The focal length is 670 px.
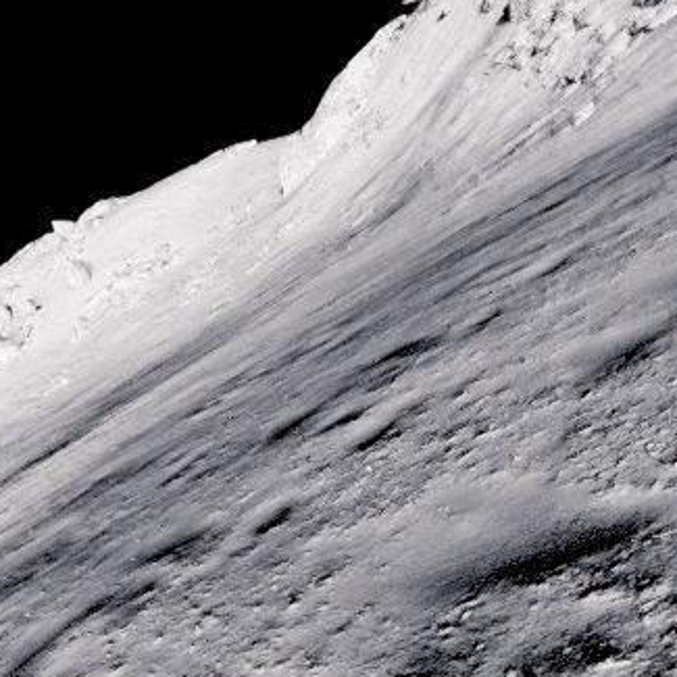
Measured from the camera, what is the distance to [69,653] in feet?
16.8

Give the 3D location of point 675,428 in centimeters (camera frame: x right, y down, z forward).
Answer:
(190, 55, 414)

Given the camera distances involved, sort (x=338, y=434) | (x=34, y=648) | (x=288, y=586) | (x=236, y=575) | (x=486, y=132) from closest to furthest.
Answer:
(x=288, y=586), (x=236, y=575), (x=34, y=648), (x=338, y=434), (x=486, y=132)

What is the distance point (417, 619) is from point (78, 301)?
213ft

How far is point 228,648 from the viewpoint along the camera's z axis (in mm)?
3986

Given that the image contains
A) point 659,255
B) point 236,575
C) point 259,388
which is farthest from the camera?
point 259,388

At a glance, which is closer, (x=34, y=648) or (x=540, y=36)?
(x=34, y=648)

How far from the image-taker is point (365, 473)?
5738 mm

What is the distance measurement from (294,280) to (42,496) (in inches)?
841

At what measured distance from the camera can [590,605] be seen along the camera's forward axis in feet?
9.82

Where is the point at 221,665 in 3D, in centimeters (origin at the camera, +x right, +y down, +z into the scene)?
(-72, 203, 383)

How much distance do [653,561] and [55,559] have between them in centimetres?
809

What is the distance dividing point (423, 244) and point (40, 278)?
62.4 metres

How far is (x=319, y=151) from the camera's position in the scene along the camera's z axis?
57.7 m

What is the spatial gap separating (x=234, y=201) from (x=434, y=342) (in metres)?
58.2

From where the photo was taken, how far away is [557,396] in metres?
5.37

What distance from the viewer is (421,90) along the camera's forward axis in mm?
49136

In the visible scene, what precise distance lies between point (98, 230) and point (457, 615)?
3015 inches

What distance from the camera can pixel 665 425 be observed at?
13.8 feet

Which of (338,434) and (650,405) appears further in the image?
(338,434)

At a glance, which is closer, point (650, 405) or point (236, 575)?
point (650, 405)

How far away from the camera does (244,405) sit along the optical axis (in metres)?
11.6

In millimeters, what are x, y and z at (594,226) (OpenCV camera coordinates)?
(3522, -1491, 10497)
